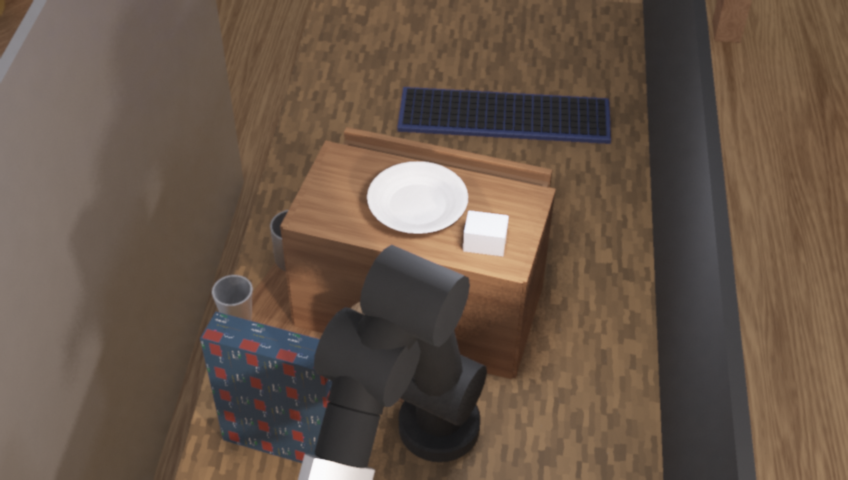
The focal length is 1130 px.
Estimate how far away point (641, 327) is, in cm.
197.8
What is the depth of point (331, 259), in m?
1.81
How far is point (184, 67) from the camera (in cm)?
254.2
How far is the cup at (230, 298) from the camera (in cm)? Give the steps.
Real size ≈ 6.3 cm
Edge pixels: (214, 298), (251, 298)
Size in the image = 251 - 214 = 37 px
Distance = focal length · real size / size in the image = 1130 · 6.3 / 37 = 192.4 cm
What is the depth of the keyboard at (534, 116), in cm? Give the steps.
Real size ≈ 42.9 cm
Edge pixels: (400, 109), (609, 121)
Size in the image = √((609 - 400)² + (121 - 109)²) = 209 px
Distance = focal length · real size / size in the image = 1130 · 42.9 / 209 = 231.9 cm
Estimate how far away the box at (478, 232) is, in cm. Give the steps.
Real size ≈ 6.2 cm
Edge pixels: (464, 231), (505, 236)
Size in the image = √((505 - 464)² + (236 - 231)²) = 41 px
Distance = focal length · real size / size in the image = 1130 · 6.2 / 41 = 170.9 cm
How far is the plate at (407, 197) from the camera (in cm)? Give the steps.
Real size ≈ 15.9 cm
Edge pixels: (368, 197), (467, 197)
Size in the image = 467 - 368 = 99 px
Distance = focal length · real size / size in the image = 1130 · 15.9 / 99 = 181.5 cm
